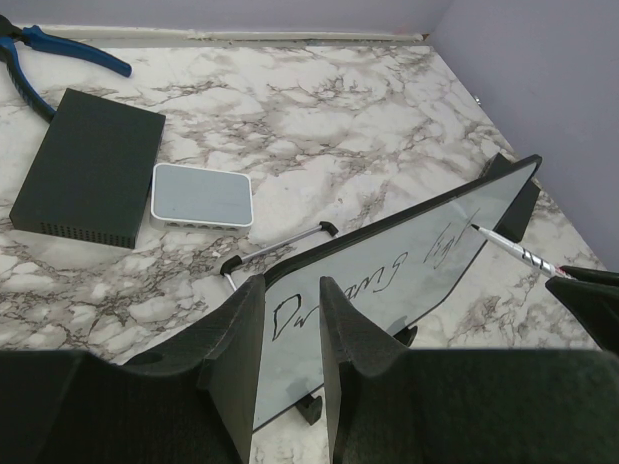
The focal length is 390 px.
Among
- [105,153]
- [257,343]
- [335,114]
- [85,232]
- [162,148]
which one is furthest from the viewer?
[335,114]

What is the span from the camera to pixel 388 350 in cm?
7.8

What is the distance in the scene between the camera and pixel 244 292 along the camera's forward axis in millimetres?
123

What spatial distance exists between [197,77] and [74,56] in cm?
14.2

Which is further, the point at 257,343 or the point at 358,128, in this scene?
the point at 358,128

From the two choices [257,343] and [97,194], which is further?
[97,194]

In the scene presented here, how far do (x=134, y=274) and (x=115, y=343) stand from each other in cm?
6.4

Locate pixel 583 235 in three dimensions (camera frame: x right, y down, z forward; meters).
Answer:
(0.520, 0.007, 0.737)

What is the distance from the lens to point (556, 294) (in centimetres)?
30.3

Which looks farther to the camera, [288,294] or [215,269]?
[215,269]

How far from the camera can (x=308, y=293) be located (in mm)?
214

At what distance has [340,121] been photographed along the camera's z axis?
593mm

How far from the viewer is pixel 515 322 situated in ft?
1.75

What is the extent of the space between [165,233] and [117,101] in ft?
0.59

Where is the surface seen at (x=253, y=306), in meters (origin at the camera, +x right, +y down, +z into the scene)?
(-0.017, 0.022, 0.115)

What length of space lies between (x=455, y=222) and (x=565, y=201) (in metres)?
0.60

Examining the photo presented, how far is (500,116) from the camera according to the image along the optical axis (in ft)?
2.65

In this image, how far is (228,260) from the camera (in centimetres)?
39.9

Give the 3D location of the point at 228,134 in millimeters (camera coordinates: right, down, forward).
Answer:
(-102, -122, 492)

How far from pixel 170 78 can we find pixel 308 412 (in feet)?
1.40

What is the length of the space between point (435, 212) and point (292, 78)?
0.42 meters

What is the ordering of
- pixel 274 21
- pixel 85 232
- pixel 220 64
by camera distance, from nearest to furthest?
pixel 85 232 < pixel 220 64 < pixel 274 21

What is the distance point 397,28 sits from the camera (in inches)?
32.08
